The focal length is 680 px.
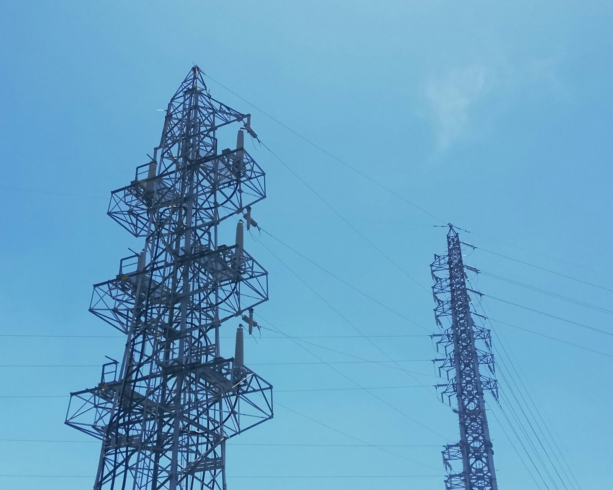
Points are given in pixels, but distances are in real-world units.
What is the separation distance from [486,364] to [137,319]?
22157mm

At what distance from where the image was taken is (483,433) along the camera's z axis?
37.6 m

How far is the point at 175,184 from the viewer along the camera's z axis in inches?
1251

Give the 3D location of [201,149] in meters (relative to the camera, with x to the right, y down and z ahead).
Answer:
(-5.07, -4.57, 32.95)

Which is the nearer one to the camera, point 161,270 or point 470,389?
point 161,270

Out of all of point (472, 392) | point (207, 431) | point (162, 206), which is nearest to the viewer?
point (207, 431)

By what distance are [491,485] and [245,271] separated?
18.6 m

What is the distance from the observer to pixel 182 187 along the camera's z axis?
102ft

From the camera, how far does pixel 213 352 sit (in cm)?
2705

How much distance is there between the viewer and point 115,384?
26.7m

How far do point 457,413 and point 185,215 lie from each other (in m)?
19.9

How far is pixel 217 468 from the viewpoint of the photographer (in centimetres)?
2550

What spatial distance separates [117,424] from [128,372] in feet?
7.05

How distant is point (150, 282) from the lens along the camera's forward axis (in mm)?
28882

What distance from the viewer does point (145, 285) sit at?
2934cm

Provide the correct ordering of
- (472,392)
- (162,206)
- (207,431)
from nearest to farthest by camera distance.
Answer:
(207,431)
(162,206)
(472,392)

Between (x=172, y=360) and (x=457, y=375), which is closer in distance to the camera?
(x=172, y=360)

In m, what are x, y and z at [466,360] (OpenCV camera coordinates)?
(9.53, 6.90, 40.72)

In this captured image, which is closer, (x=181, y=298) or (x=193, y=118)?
(x=181, y=298)

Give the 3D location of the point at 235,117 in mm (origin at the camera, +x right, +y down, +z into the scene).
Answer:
(-3544, -6310, 34175)

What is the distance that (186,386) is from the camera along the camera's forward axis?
85.5 ft

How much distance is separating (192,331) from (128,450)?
5.37 m

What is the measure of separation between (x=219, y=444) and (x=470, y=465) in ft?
56.8
